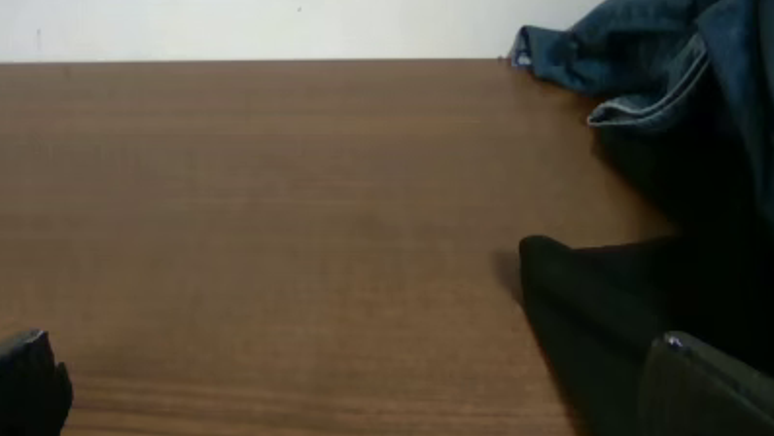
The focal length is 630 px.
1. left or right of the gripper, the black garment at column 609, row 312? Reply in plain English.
With respect to the fingers, the black garment at column 609, row 312 is located on the right.
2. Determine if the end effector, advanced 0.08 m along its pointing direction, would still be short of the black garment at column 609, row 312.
yes
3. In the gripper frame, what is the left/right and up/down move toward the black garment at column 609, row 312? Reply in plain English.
The in-plane displacement from the gripper axis to the black garment at column 609, row 312 amounts to 0.124 m to the right and 0.132 m down.
